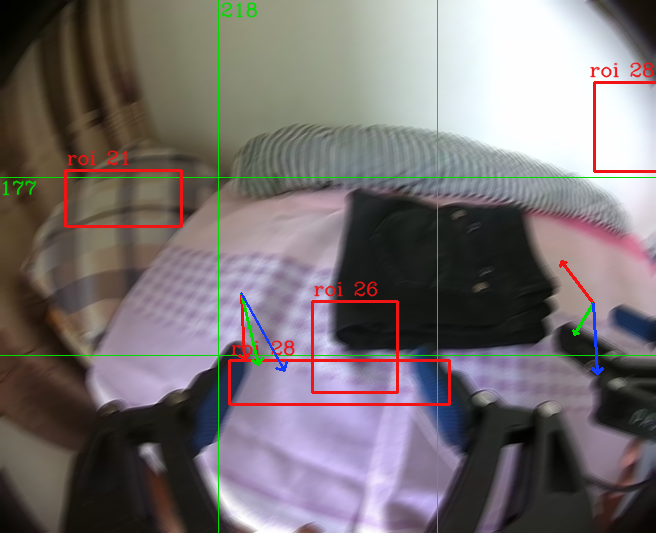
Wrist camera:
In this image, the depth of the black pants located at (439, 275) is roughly 263 mm.
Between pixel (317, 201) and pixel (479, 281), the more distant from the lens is pixel (317, 201).
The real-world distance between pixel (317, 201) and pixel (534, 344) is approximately 386 mm.
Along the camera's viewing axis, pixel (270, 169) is 421 mm out.
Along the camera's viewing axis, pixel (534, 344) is 207 mm out.
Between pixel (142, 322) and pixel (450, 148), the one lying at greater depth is pixel (450, 148).
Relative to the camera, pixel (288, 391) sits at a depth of 209 mm.
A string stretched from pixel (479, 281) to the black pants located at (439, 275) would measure 50 mm.
